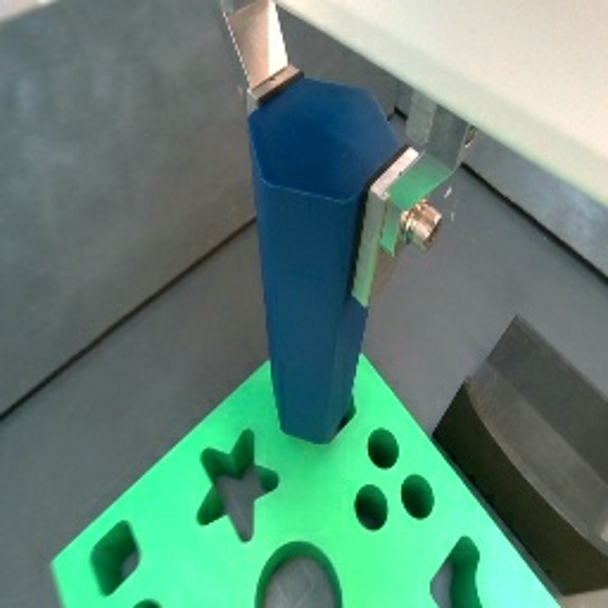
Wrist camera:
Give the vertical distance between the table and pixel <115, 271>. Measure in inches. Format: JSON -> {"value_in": 1.3}
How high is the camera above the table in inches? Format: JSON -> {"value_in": 12.1}
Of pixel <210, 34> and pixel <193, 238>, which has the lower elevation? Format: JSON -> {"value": "pixel <193, 238>"}
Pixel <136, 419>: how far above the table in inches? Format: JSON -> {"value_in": 0.0}
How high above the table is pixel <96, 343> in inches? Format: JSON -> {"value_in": 0.0}
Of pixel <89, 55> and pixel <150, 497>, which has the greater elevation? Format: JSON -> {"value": "pixel <89, 55>"}
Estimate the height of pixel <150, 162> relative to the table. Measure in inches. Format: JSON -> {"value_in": 2.9}
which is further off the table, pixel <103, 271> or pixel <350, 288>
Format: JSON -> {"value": "pixel <350, 288>"}
